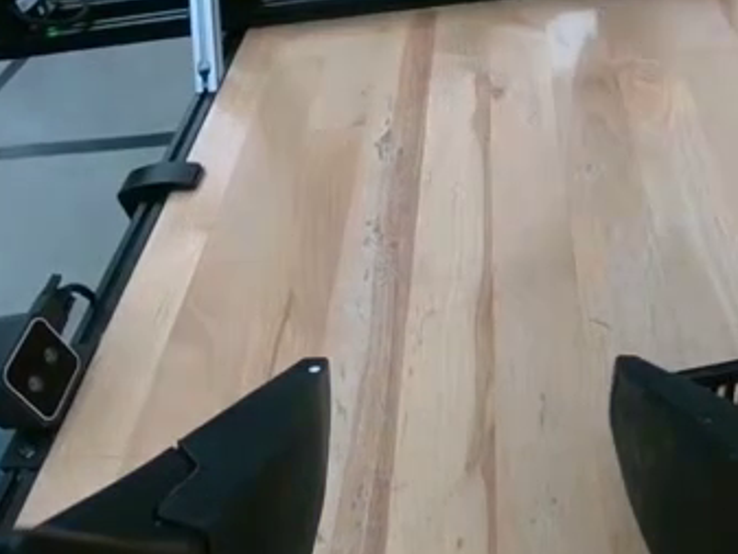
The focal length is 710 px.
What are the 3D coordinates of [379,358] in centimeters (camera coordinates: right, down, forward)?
(0.6, 4.3, 37.6)

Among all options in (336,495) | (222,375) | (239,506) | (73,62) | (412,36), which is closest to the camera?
(239,506)

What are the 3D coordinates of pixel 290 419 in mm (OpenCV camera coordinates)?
(-9, 16, 82)

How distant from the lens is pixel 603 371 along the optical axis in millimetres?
344

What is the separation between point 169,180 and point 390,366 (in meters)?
0.241

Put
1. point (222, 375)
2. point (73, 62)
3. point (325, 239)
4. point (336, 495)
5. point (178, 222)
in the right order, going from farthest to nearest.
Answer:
point (73, 62)
point (178, 222)
point (325, 239)
point (222, 375)
point (336, 495)

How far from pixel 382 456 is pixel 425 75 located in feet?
1.099

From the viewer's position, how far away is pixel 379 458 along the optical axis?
0.335 metres

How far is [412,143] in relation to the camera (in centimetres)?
50.2

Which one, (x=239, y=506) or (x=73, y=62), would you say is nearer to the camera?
(x=239, y=506)

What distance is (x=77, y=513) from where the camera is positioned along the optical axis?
0.063 meters

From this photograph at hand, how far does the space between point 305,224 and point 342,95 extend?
0.150m

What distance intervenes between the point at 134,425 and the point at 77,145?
2.075m

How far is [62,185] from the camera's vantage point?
2.094 m

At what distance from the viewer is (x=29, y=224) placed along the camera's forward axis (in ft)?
6.511

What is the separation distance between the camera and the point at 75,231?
1926 mm

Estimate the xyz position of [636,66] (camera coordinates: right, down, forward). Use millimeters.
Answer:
(199, -157, 516)

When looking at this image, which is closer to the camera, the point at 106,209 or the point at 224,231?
the point at 224,231

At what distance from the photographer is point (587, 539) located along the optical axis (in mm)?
290

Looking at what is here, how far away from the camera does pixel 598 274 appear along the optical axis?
0.386 meters

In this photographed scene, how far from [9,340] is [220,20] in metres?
0.370

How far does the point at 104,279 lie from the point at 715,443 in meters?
0.445

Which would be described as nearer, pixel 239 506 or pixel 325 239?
pixel 239 506
